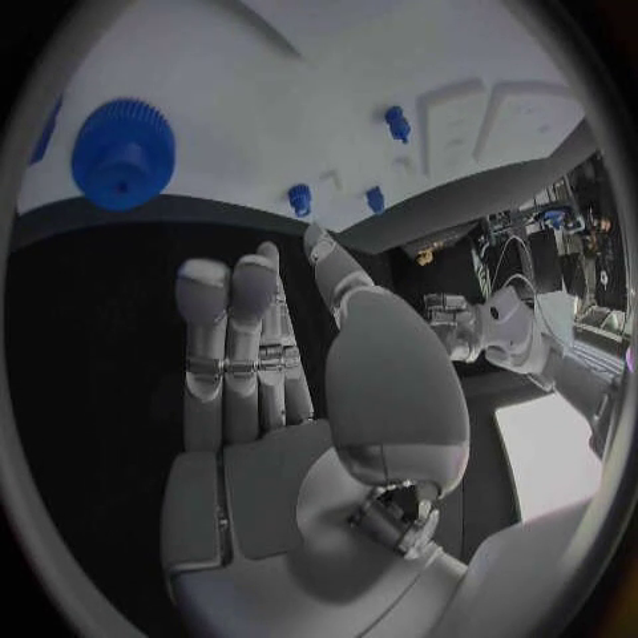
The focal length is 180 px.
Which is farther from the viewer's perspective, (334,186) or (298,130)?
(334,186)

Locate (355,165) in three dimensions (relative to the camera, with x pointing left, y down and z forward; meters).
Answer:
(-0.038, -0.114, 0.141)

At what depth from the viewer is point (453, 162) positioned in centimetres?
13.9

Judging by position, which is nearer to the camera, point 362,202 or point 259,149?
point 259,149

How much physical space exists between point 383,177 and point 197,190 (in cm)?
18.5

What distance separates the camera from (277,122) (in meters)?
0.083

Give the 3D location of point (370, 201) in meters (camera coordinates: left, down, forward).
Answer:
(-0.067, -0.114, 0.193)

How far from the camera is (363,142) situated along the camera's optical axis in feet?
0.374

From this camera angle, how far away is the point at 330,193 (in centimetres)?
18.0

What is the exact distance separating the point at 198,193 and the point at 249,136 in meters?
0.060

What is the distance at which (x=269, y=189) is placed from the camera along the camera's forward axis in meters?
0.145

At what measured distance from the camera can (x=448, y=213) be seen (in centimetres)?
33.8

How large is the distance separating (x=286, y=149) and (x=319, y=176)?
4.8cm

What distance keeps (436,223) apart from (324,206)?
40.6cm

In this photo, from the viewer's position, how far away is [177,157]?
7.4 centimetres

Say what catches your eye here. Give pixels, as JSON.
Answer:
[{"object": "blue toothed wheel", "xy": [122, 150]}]

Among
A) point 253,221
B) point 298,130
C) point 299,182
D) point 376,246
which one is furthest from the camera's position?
point 376,246

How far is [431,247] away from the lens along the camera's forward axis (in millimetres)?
1484
